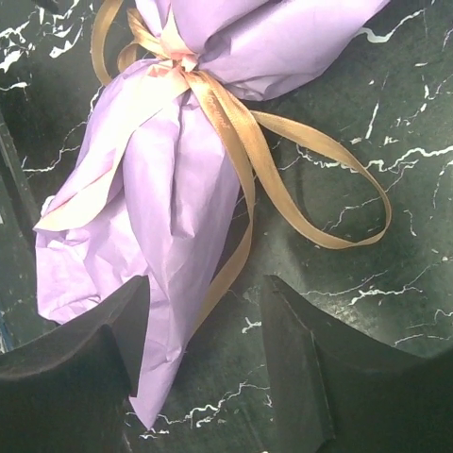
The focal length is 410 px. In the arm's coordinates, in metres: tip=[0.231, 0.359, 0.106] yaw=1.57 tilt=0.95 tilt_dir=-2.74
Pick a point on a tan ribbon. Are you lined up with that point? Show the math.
Tan ribbon: at (234, 120)
Going straight down, the gripper lands at: (280, 260)
Gap right in the image ≈ -0.003 m
Gap up in the image ≈ 0.066 m
Image right, in the arm's axes = (cos(yaw), sin(yaw)) = (cos(1.57), sin(1.57)) = (0.001, 1.000)
Image up, in the arm's axes = (-sin(yaw), cos(yaw)) = (-1.000, 0.001)
Move = gap right * image right + gap up * image up = -0.003 * (0.001, 1.000) + 0.066 * (-1.000, 0.001) = (-0.066, -0.003) m
Target = tip + move = (0.231, 0.359) + (-0.066, -0.003) = (0.165, 0.356) m
Length of the move = sqrt((-0.066)^2 + (-0.003)^2) = 0.066 m
Lined up (within 0.02 m)? 0.066 >= 0.02, so no
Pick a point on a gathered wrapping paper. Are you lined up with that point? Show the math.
Gathered wrapping paper: at (137, 214)
Going straight down, the gripper lands at: (280, 260)
Gap right in the image ≈ -0.046 m
Gap up in the image ≈ 0.026 m
Image right, in the arm's axes = (cos(yaw), sin(yaw)) = (cos(1.57), sin(1.57)) = (0.001, 1.000)
Image up, in the arm's axes = (-sin(yaw), cos(yaw)) = (-1.000, 0.001)
Move = gap right * image right + gap up * image up = -0.046 * (0.001, 1.000) + 0.026 * (-1.000, 0.001) = (-0.026, -0.046) m
Target = tip + move = (0.231, 0.359) + (-0.026, -0.046) = (0.205, 0.313) m
Length of the move = sqrt((-0.026)^2 + (-0.046)^2) = 0.053 m
Lined up (within 0.02 m)? 0.053 >= 0.02, so no
